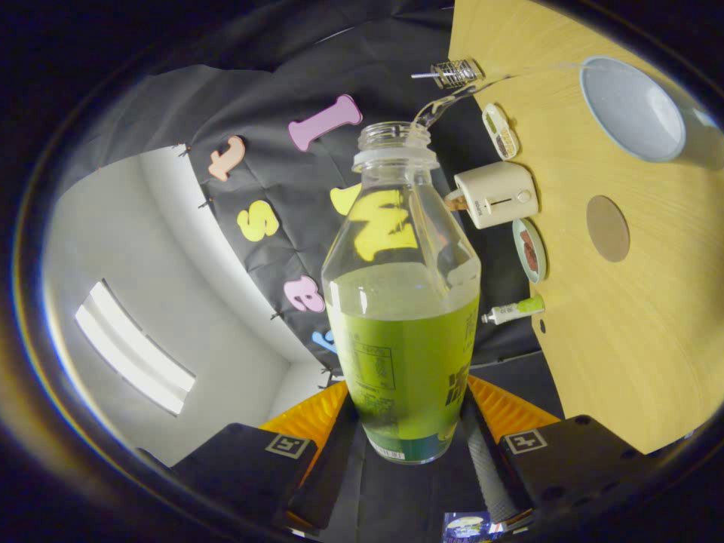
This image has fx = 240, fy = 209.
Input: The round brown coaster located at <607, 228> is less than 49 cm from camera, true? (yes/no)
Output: Yes.
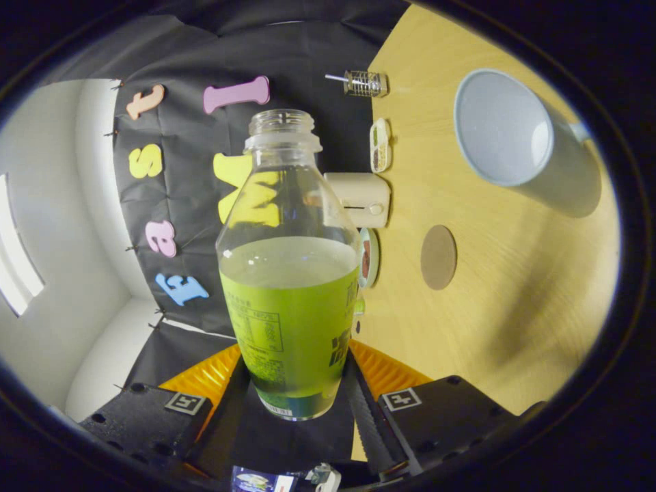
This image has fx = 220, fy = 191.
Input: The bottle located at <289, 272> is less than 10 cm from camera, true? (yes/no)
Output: Yes.
